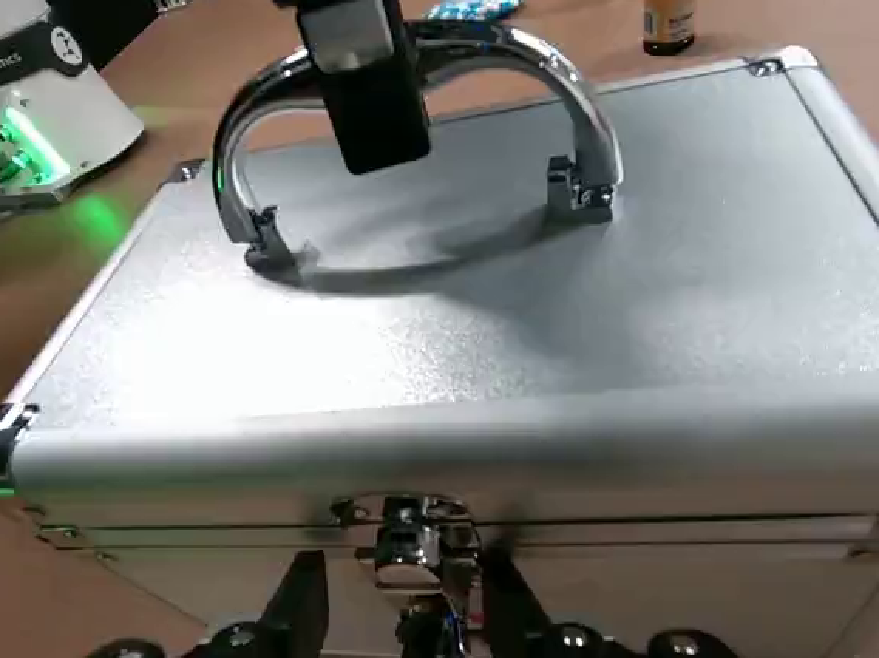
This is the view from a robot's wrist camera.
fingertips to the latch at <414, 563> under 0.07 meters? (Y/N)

Y.

